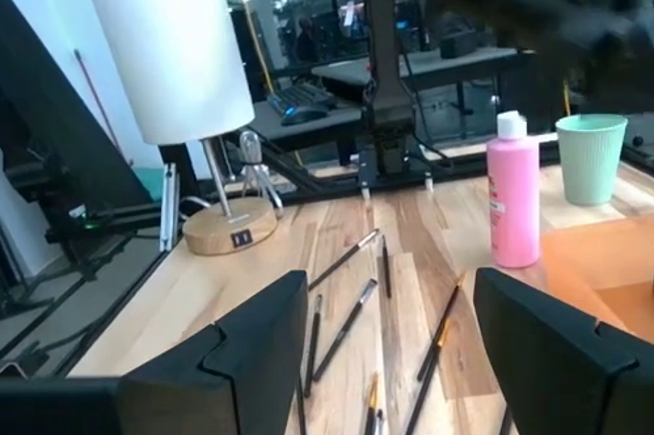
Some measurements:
To grab the taller pink bottle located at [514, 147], do I steer left or right?
right
Approach-axis distance from fingertips to the taller pink bottle, please. In cm, please. No need to be exact. Don't use digits.
thirty-one centimetres
